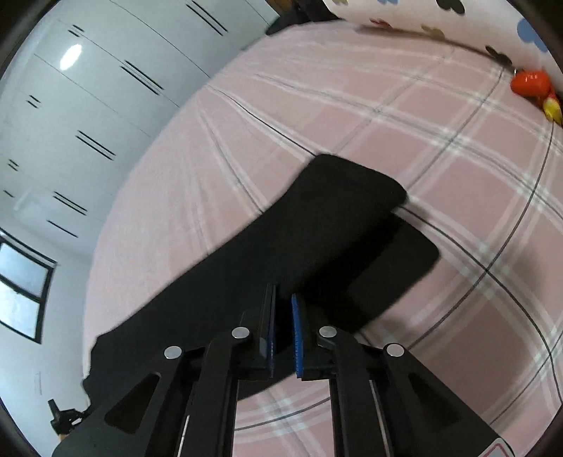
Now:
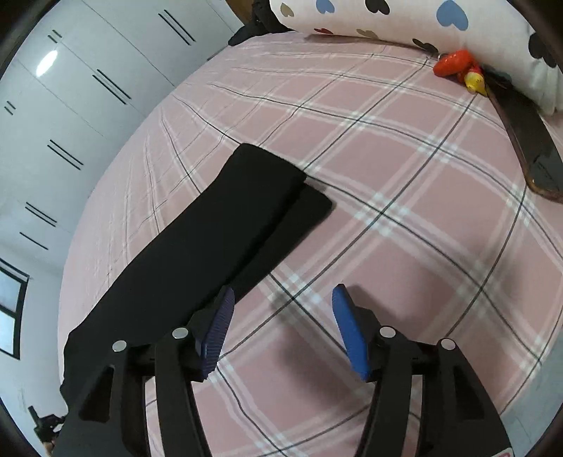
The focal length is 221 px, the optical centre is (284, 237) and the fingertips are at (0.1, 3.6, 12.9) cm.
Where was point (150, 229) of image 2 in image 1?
[194, 243]
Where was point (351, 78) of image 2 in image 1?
[430, 83]
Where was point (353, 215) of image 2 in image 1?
[458, 270]
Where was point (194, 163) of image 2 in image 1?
[246, 167]
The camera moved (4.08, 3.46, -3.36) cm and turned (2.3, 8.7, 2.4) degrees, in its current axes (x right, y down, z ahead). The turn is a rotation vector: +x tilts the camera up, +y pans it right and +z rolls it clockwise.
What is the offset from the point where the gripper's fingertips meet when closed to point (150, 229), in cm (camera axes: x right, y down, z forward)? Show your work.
Match in image 1: (194, 243)
Lens distortion: too large to triangulate
Depth by eye ≈ 27.9 cm
Right of the camera ≈ -19.4 cm
Down from the camera ≈ -1.1 cm
From the fingertips = (right, down, depth) − fingertips = (-19.4, -1.1, 27.9) − (0.1, 3.6, 12.9) = (-19.5, -4.7, 15.0) cm
Is that point where the fingertips would close? no
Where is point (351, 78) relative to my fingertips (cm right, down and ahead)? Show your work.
Match in image 1: (430, 83)
Lens distortion: too large to triangulate
Depth by eye ≈ 21.8 cm
Right of the camera ≈ 8.6 cm
Down from the camera ≈ -20.3 cm
From the fingertips = (right, down, depth) − fingertips = (8.6, -20.3, 21.8) − (0.1, 3.6, 12.9) = (8.5, -23.9, 8.9) cm
Is that point where the fingertips would close? no
